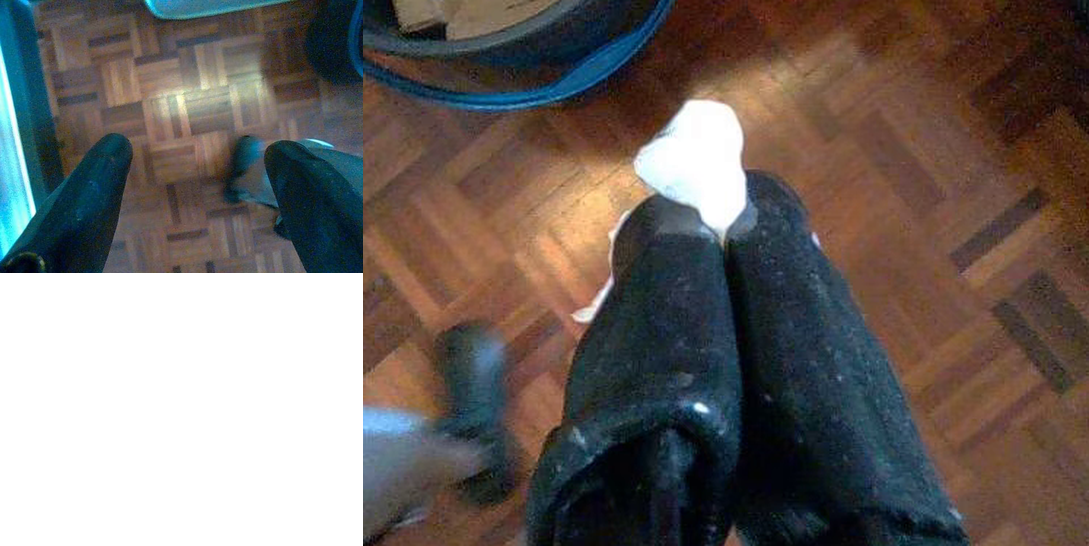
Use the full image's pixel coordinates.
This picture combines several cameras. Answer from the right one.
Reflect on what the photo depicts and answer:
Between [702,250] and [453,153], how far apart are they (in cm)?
63.9

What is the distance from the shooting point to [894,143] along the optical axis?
62.1 centimetres

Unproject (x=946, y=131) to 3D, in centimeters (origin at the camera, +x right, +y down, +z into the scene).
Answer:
(23.1, -14.7, 61.9)

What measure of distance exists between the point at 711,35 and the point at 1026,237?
0.394 metres

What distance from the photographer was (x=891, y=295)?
63.9 cm

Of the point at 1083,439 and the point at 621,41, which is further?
the point at 1083,439

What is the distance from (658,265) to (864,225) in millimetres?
590

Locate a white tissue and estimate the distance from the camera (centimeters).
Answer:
(694, 161), 7.1 centimeters

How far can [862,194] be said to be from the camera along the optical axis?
628 mm

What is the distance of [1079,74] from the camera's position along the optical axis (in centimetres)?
61.1

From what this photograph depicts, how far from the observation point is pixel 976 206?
627 millimetres

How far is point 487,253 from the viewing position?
0.629 m

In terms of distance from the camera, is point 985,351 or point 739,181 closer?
point 739,181

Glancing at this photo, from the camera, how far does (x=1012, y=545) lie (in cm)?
65.2

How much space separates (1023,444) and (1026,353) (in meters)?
0.097

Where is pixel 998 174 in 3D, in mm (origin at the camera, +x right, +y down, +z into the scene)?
(284, -103, 623)

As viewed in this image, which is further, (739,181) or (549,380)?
(549,380)

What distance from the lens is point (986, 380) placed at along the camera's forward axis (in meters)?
0.644
